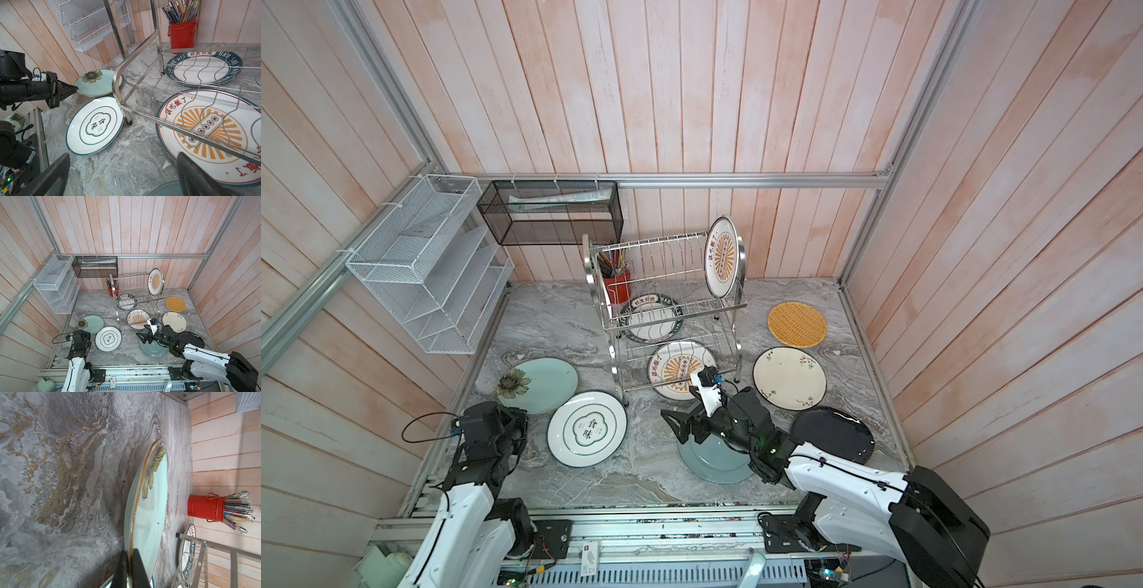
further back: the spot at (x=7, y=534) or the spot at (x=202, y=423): spot at (x=202, y=423)
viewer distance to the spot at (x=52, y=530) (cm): 10.7
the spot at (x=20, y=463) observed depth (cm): 8.9
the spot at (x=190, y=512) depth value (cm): 45.5
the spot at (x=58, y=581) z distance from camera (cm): 11.2
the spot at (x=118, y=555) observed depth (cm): 17.6
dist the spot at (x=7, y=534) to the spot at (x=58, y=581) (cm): 6.7
